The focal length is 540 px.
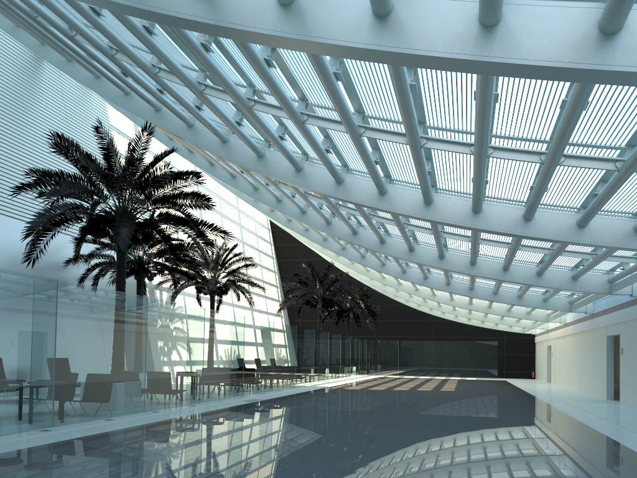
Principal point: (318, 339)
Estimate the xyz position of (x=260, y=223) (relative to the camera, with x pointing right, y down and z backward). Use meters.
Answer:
(-4.55, -9.13, -42.38)

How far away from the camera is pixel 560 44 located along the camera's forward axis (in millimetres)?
4503

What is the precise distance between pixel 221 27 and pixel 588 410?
13695mm

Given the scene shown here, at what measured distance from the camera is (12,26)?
13.8m

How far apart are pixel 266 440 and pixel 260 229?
35.0 metres

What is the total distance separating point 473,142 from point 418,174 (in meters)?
1.50

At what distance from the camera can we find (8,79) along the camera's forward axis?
61.9 feet

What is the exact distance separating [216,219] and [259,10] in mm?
29699

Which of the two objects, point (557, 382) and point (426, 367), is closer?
point (557, 382)

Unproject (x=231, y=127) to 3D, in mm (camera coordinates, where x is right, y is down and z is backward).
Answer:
(-1661, -4040, -10307)

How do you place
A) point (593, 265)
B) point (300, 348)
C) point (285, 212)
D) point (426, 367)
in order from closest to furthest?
point (593, 265), point (285, 212), point (300, 348), point (426, 367)

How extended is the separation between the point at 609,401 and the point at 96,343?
1651 cm

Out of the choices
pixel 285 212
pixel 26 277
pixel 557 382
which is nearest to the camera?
pixel 26 277

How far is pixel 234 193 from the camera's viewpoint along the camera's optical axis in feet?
82.9

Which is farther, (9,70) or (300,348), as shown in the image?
(300,348)

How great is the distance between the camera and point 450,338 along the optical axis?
40.7 metres

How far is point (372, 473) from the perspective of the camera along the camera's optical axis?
650 cm

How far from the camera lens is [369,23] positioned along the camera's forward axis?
194 inches

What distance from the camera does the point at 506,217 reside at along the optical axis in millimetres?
10446

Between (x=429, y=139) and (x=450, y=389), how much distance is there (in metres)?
17.7

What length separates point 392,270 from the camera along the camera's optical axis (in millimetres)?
23204

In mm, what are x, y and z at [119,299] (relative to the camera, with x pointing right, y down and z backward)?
(-4214, -851, -11462)

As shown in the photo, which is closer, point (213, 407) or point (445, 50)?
point (445, 50)
